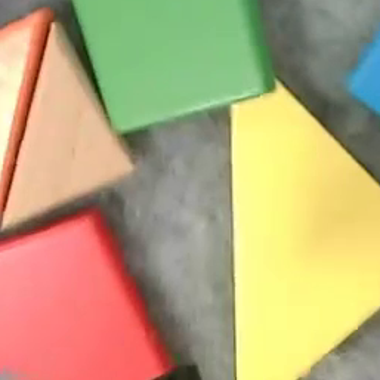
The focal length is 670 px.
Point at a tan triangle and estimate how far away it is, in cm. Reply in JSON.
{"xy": [70, 135], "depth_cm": 14.8}
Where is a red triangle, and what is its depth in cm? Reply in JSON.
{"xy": [10, 305], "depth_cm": 16.3}
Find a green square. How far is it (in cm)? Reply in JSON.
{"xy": [169, 24], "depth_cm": 13.6}
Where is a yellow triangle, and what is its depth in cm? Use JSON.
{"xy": [306, 244], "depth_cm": 16.0}
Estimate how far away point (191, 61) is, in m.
0.138
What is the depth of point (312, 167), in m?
0.153
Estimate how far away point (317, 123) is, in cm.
15.0
